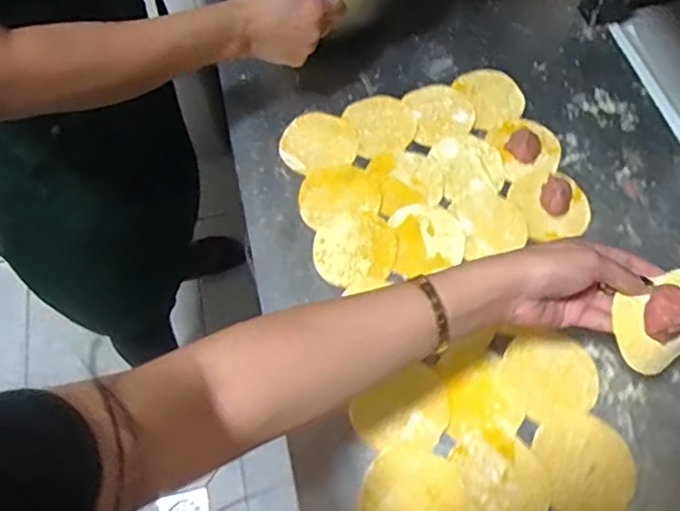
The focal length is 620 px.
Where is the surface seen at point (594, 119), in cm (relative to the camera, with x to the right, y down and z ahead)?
(28.8, -15.5, 68.1)

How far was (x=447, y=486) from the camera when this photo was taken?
527 millimetres

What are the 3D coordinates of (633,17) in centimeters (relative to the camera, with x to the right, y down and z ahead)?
(37.3, -30.2, 74.7)

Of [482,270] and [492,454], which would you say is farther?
[492,454]

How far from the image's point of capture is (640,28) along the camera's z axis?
74.5cm

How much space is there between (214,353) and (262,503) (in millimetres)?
1025

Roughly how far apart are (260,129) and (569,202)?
342 millimetres

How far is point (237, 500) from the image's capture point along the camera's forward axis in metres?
1.298

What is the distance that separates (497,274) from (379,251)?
7.99 inches

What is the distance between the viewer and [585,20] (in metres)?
0.733

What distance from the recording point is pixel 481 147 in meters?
0.665

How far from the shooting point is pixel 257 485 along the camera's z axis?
1.308 meters

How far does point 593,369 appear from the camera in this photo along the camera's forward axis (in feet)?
1.845

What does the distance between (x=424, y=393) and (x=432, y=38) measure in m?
0.428

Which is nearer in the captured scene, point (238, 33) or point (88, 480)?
point (88, 480)

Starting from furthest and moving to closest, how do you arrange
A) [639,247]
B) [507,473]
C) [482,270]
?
[639,247] → [507,473] → [482,270]

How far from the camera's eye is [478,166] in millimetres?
657

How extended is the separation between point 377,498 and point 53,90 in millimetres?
416

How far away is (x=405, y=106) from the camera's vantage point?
69.3 centimetres

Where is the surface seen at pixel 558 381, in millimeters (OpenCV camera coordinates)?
(195, 110, 559)

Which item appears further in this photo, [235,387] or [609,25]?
[609,25]

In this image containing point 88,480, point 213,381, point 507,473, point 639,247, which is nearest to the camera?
point 88,480

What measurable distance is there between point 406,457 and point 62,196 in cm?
47.1
